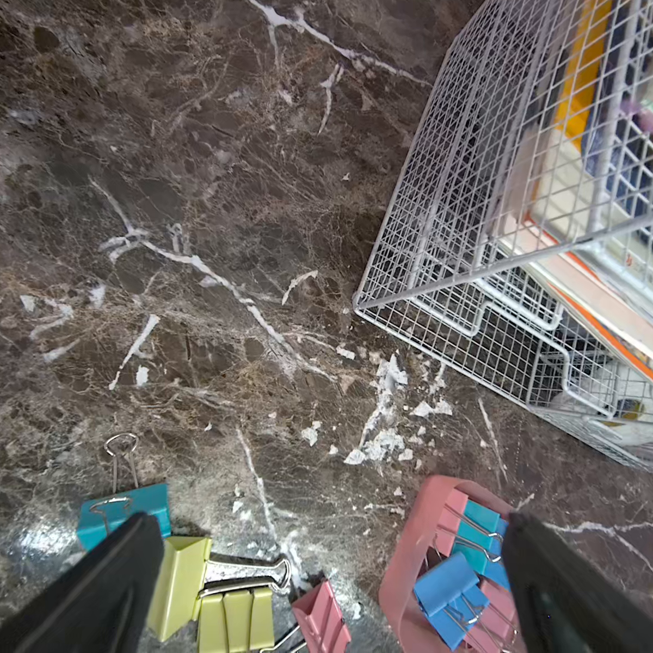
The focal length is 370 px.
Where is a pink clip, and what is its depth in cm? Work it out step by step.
Pixel: (316, 608)
Opposite edges: (300, 629), (342, 613)
Apparent size = √((342 - 300)² + (629 - 613)²) = 45 px
Actual size ≈ 3.6 cm
Depth = focal length · actual size / apparent size = 370 · 3.6 / 45 = 29.6 cm
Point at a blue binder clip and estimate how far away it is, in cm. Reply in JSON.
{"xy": [102, 515], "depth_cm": 22.0}
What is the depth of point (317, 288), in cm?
31.2
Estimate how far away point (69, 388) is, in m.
0.242
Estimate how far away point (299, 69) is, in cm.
32.5
